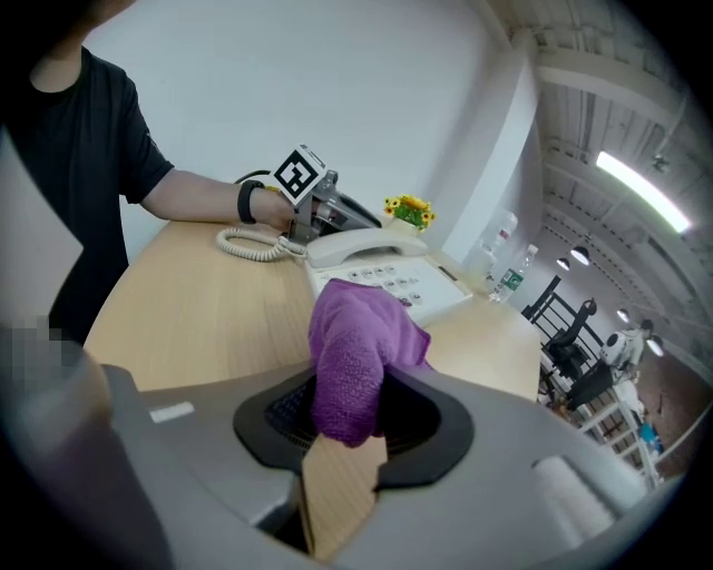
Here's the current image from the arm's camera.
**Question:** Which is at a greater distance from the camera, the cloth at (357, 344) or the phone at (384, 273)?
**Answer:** the phone

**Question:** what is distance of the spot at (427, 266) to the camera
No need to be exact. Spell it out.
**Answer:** twenty-six centimetres

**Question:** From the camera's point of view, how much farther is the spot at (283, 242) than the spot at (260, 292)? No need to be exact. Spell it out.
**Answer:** four centimetres

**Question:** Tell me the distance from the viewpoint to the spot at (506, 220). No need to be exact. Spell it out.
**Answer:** one hundred twenty-eight centimetres

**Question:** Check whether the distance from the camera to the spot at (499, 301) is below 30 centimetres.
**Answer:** no

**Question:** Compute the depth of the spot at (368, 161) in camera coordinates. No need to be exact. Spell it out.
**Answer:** seventy-eight centimetres

